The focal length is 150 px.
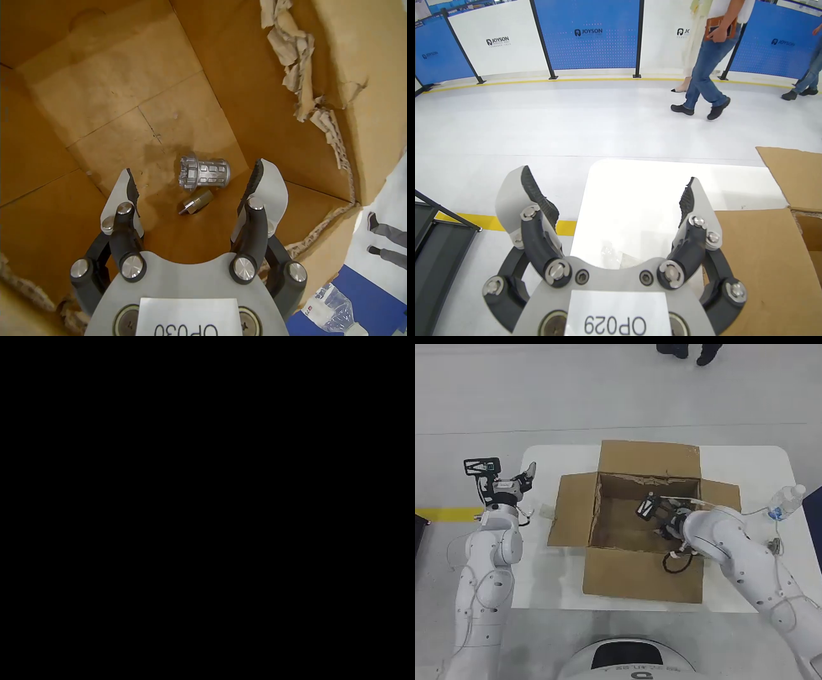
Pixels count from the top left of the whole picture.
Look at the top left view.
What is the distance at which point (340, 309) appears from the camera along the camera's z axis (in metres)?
0.232

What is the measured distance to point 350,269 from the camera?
0.562 metres

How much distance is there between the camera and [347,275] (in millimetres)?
557

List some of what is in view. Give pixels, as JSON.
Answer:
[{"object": "small grey metal stud", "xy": [196, 203]}, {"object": "white printed code sticker", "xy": [189, 315]}]
